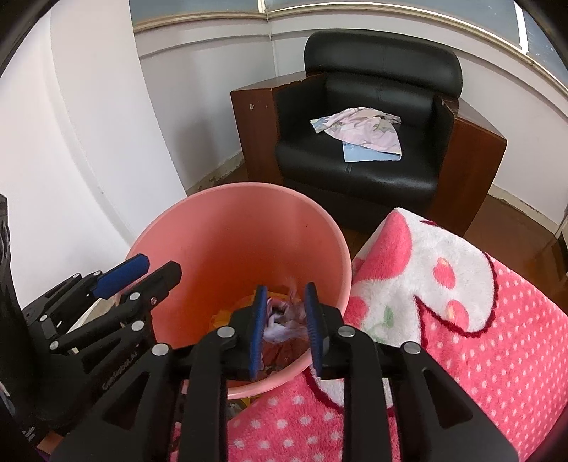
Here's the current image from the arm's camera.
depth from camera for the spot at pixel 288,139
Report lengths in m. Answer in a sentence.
That's 0.72 m.
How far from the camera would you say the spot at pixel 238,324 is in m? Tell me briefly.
Close to 0.09 m.
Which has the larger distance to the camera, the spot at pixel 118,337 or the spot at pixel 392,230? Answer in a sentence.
That would be the spot at pixel 392,230.
